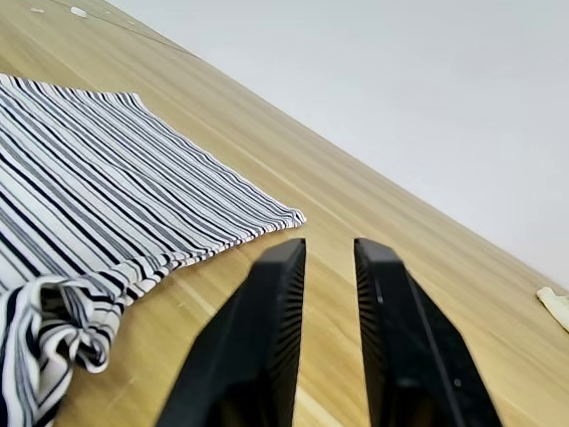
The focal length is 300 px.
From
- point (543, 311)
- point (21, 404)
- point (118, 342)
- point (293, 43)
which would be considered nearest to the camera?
point (21, 404)

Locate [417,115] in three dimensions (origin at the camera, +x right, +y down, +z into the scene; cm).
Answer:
(26.3, -19.3, 59.4)

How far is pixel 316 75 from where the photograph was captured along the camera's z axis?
644 millimetres

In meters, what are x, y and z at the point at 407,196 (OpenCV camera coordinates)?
(0.260, -0.036, 0.628)

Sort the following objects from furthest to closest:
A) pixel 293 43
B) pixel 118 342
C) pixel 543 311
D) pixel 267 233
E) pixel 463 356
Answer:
pixel 293 43 > pixel 543 311 > pixel 267 233 > pixel 118 342 > pixel 463 356

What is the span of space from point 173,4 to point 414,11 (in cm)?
52.0

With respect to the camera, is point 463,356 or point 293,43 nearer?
point 463,356

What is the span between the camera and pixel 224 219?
0.285 metres

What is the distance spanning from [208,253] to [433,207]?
54.5 cm

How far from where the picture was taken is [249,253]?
268 mm

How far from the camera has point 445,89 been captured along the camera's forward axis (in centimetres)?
56.5

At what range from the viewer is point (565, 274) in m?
0.578

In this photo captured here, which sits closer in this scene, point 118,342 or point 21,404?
point 21,404

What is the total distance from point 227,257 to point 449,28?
0.572 meters

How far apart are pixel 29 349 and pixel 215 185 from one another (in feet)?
0.793

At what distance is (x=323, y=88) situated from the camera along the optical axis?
0.646 meters

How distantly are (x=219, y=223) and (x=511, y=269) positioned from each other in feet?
1.819

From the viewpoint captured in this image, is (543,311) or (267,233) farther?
(543,311)

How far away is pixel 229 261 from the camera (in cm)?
24.8

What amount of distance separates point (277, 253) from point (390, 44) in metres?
0.629

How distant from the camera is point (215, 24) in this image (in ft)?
2.279

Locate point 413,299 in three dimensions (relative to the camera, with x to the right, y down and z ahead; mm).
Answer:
(28, 19, 64)

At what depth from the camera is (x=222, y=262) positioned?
243 mm
